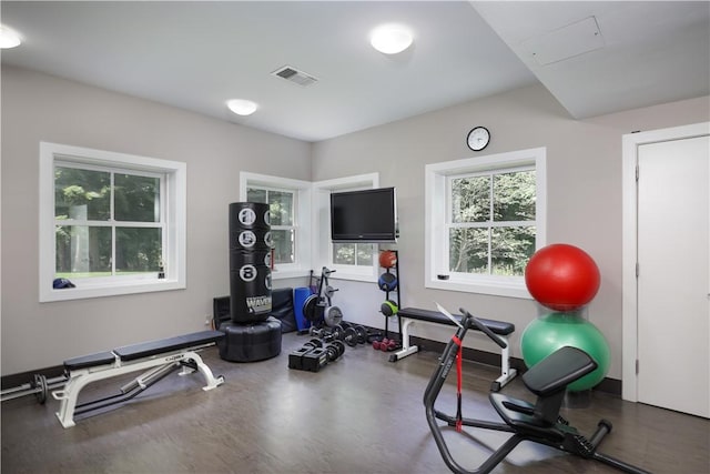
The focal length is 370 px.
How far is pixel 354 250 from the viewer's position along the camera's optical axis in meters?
5.49

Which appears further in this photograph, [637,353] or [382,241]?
[382,241]

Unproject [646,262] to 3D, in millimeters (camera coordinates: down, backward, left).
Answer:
(210, -3014, -2392)

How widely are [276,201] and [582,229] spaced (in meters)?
4.01

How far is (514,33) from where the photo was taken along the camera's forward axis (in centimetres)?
196

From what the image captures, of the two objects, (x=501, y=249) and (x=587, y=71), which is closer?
(x=587, y=71)

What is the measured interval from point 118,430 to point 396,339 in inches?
121

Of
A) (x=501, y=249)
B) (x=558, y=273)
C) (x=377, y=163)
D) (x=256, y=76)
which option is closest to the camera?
(x=558, y=273)

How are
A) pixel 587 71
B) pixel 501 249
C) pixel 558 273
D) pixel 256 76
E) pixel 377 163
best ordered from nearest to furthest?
pixel 587 71 < pixel 558 273 < pixel 256 76 < pixel 501 249 < pixel 377 163

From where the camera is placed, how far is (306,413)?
2803mm

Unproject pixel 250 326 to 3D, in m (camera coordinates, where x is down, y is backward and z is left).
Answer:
(1.00, -4.08, 1.17)

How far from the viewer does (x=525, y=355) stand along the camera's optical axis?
9.93ft

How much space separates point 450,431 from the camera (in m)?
2.54

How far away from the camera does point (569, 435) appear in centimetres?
220

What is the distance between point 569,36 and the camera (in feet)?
6.49

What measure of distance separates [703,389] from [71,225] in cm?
570

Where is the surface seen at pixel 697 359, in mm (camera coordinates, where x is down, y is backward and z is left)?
(928, -2791, -2603)

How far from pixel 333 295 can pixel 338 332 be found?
88cm

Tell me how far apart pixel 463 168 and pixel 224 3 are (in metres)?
2.81

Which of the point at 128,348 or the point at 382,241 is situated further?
the point at 382,241

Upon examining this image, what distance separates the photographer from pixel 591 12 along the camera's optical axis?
5.80 ft

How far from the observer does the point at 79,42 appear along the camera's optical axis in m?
2.84

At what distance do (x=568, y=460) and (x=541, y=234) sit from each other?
1974 millimetres
